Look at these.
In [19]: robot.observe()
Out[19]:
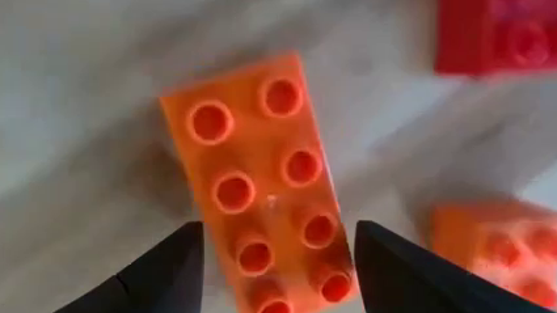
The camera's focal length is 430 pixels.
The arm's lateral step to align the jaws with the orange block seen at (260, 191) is 0.007 m left.
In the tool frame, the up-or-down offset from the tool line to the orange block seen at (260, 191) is 0.017 m up.
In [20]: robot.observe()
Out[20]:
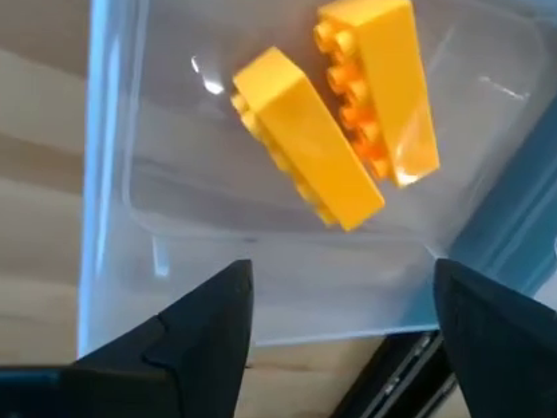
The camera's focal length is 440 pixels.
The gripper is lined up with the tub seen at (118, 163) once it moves 0.079 m left and 0.014 m up.
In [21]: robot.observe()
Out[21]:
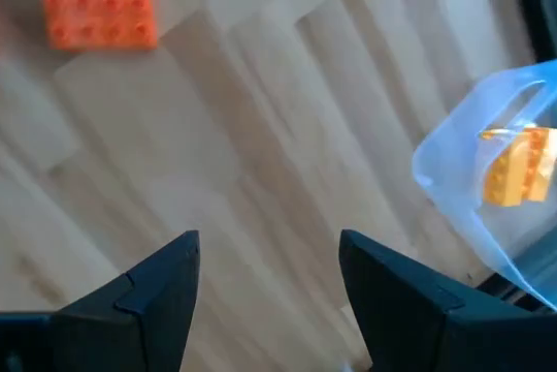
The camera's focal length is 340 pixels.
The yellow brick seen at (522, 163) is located 0.295 m from the end effector's fingertips.
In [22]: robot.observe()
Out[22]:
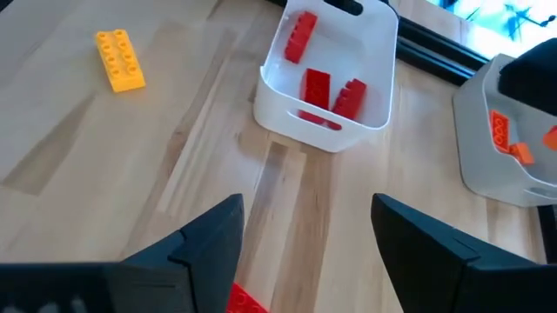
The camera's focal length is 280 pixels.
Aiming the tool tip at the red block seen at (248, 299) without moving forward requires 0.041 m left and 0.145 m down.
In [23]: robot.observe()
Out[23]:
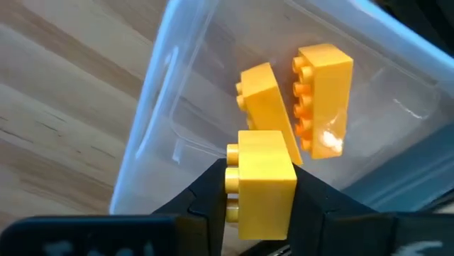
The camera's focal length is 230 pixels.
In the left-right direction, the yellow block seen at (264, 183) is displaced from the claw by 0.001 m right.
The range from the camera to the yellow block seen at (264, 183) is 0.080 m.
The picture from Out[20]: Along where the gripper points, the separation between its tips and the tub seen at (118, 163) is 0.058 m.
